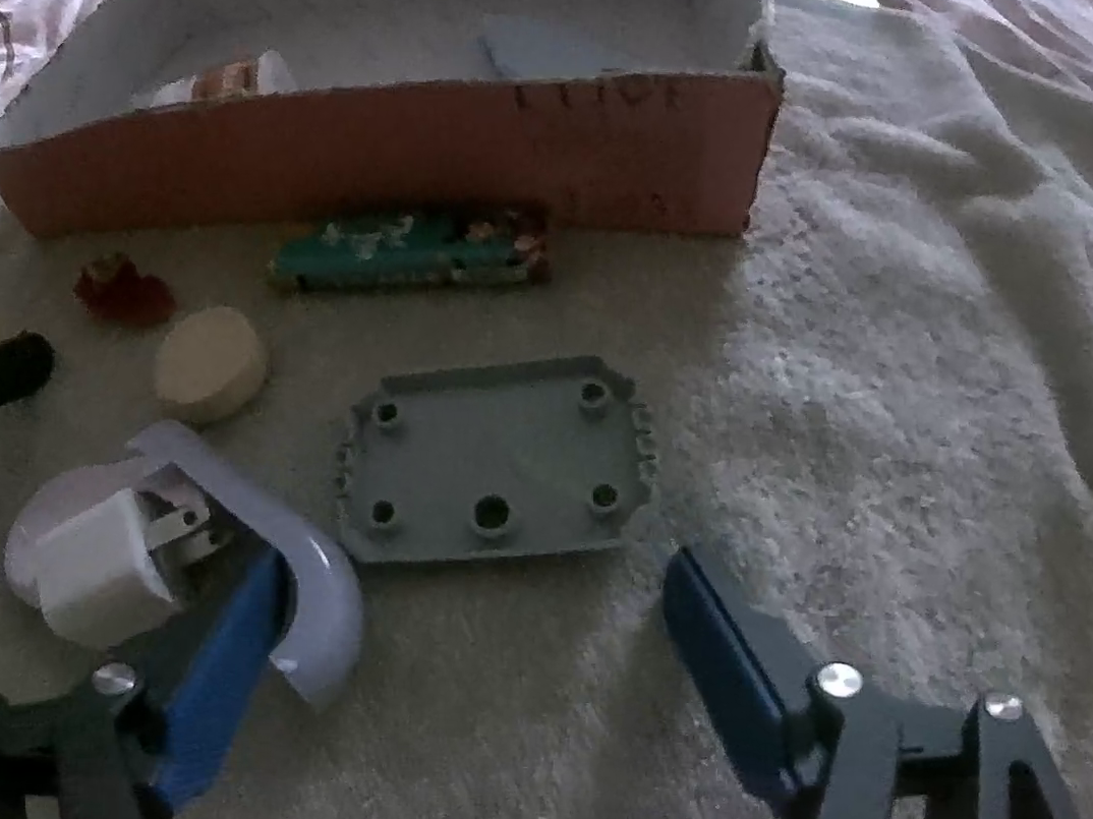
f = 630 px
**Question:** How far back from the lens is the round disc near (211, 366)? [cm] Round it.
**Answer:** 15 cm.

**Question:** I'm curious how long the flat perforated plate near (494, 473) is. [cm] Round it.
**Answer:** 7 cm.

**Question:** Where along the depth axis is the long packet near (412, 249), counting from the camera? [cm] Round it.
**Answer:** 16 cm.

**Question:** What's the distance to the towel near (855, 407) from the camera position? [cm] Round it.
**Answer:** 13 cm.

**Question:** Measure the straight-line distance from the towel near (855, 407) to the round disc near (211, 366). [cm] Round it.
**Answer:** 16 cm.

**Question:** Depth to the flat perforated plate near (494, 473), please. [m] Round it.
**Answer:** 0.13 m.

